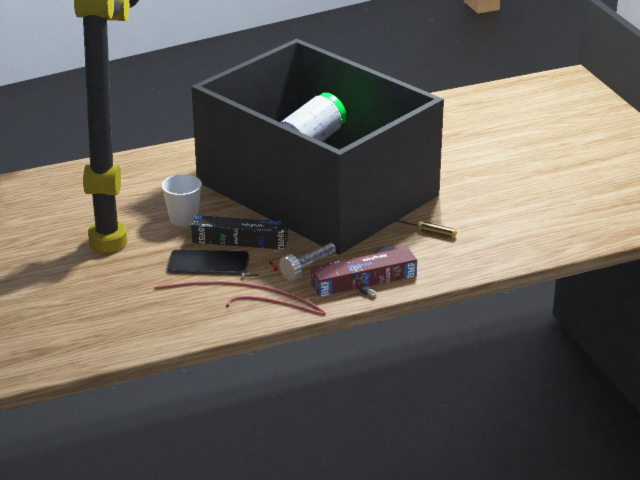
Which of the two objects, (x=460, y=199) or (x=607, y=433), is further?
(x=607, y=433)

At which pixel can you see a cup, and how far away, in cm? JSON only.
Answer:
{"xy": [182, 198], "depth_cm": 287.6}

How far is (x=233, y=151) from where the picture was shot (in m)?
2.94

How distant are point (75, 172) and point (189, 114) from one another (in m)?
1.79

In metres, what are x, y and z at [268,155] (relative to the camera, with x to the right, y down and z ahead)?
(-0.099, -0.163, 2.865)

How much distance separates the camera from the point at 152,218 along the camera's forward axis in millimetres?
2948

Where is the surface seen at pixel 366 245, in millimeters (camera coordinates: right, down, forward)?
(90, 11, 2865)

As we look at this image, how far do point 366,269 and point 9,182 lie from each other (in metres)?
0.82

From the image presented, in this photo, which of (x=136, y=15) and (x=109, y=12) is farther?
(x=136, y=15)

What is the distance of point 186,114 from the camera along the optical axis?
4867mm

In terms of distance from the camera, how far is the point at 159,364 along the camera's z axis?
256.8 centimetres

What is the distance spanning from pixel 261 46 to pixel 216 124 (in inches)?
94.41

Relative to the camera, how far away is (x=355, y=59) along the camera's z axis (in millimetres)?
5205

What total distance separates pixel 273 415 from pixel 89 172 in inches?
40.64

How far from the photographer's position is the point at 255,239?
112.15 inches

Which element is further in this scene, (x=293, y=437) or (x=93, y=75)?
(x=293, y=437)

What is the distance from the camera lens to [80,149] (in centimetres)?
467.5

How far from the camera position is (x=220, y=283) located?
275.4 centimetres

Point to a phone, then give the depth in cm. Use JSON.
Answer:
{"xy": [208, 262], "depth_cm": 280.2}
